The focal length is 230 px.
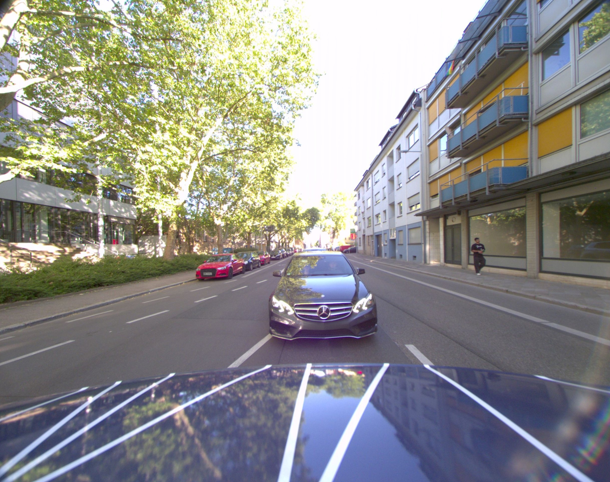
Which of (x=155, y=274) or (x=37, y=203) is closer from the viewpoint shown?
(x=155, y=274)

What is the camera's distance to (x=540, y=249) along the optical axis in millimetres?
8583

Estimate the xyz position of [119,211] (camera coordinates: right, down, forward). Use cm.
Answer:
(-2062, -321, 2609)

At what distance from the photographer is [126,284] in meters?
10.8

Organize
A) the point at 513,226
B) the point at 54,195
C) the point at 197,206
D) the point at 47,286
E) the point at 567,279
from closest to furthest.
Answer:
the point at 567,279
the point at 47,286
the point at 513,226
the point at 54,195
the point at 197,206

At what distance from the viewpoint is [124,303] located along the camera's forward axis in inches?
318

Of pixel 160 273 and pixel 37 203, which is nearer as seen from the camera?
pixel 160 273

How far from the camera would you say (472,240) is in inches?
494

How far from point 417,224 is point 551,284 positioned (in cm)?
1102

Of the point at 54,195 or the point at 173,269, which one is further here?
the point at 54,195

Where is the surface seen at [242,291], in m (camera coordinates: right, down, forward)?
(-2.57, 2.08, 9.40)

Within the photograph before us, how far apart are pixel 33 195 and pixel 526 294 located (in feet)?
100

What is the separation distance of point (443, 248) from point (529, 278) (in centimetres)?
610

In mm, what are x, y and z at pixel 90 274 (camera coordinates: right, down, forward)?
(-9248, 1465, 10012)

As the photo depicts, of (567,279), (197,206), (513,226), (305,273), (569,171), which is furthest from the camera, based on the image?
(197,206)

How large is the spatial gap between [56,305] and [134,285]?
3739mm

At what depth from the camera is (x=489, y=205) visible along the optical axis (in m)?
11.0

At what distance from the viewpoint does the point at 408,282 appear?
10302mm

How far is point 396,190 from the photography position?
76.9 feet

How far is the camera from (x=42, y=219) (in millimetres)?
19649

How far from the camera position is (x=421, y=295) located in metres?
7.58

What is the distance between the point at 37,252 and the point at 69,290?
31.1 ft

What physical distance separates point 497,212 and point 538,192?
224cm
